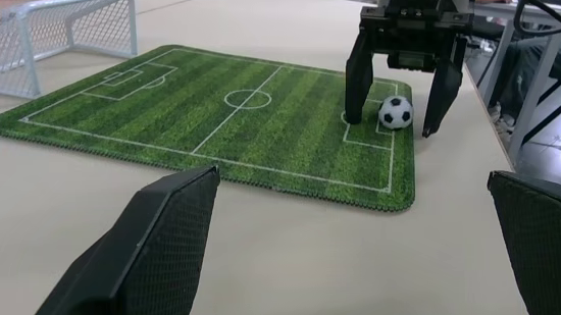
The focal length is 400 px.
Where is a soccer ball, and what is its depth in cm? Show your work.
Pixel: (395, 112)
Edge pixels: (378, 113), (412, 113)
Size in pixels = 412 - 378 = 34 px
Actual size ≈ 2.3 cm
Distance = focal length × actual size / size in pixels = 400 × 2.3 / 34 = 27.1 cm
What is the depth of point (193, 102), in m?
0.276
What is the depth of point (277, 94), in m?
0.305
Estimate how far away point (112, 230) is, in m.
0.066
